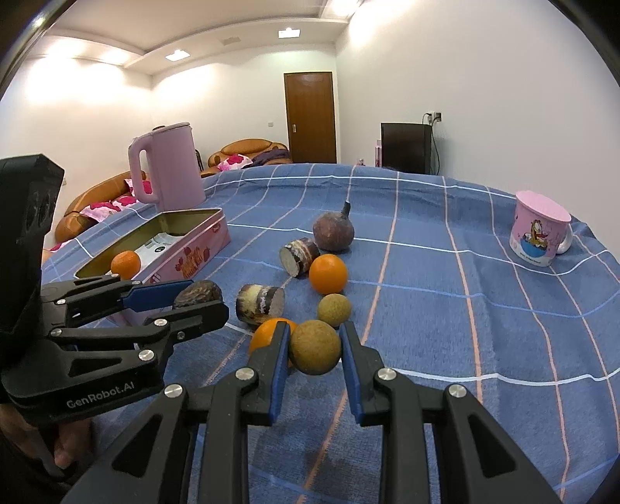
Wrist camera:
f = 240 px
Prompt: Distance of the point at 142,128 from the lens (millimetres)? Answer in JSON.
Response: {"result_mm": 2890}

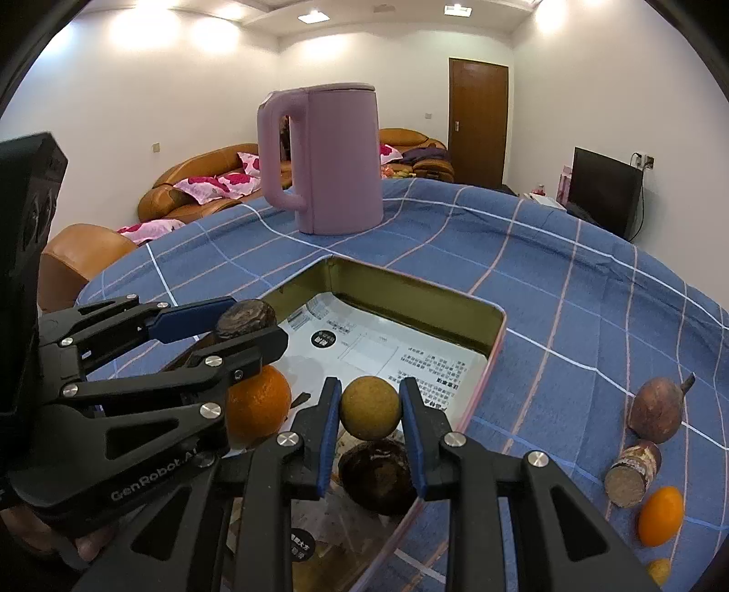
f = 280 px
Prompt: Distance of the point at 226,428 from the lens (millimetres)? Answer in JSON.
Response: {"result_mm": 76}

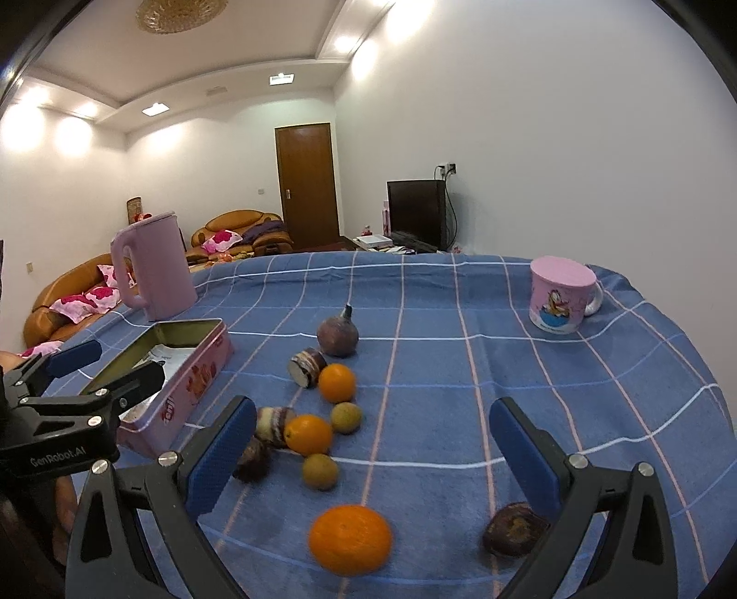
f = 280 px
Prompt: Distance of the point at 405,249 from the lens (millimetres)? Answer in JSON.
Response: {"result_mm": 2014}

